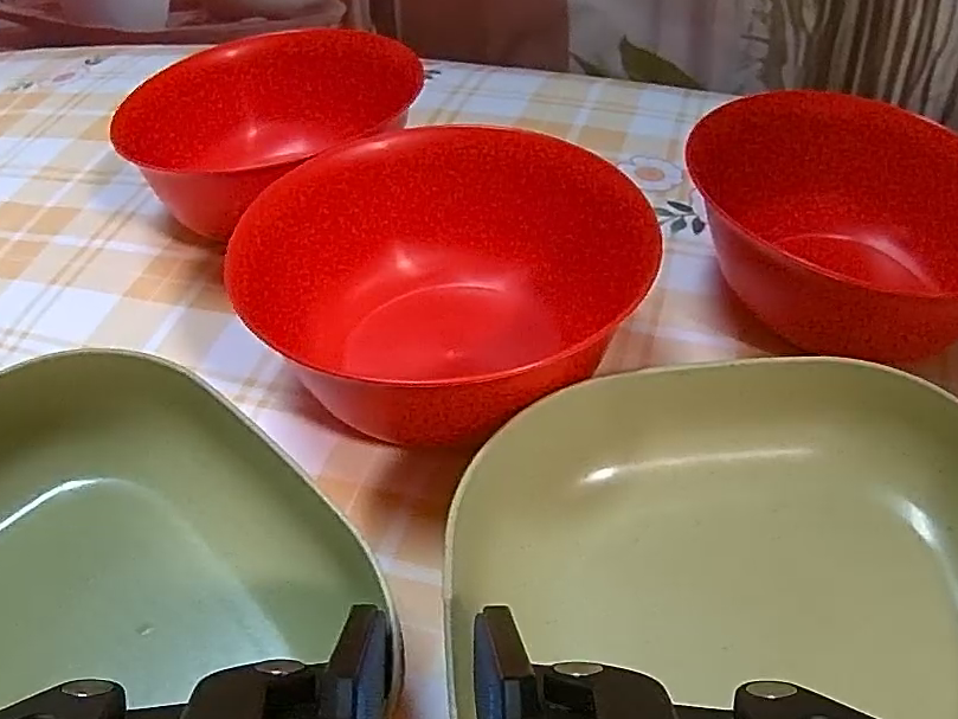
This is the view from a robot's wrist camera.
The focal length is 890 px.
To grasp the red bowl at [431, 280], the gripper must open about 114 millimetres.
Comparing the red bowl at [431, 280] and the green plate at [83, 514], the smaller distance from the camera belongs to the green plate.
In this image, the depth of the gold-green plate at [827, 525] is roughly 217 millimetres.
